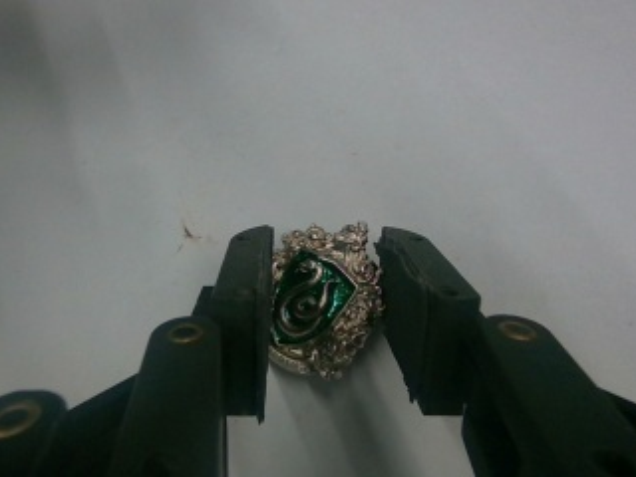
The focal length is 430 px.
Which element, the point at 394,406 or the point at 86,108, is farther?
the point at 86,108

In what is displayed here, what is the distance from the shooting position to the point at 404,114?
0.140 m

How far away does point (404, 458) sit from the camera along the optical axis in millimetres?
99

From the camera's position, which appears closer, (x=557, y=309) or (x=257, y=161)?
(x=557, y=309)

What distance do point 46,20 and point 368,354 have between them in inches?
7.00

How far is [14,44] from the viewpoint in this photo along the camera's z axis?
0.160 meters

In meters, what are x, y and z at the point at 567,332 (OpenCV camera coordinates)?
(0.061, 0.023, 0.110)

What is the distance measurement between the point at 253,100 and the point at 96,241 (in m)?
0.068

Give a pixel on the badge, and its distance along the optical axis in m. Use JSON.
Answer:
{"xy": [320, 299], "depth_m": 0.103}

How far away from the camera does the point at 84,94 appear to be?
14.8 centimetres

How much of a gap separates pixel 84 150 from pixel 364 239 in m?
0.102

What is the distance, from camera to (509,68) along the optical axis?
0.147m

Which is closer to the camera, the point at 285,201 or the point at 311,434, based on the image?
the point at 311,434

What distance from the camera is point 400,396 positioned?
0.342 feet

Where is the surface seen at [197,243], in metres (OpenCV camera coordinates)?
(-0.035, 0.001, 0.123)

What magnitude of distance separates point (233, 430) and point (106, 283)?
5.4 centimetres

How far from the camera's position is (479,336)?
2.61 inches

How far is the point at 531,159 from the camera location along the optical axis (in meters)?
0.132
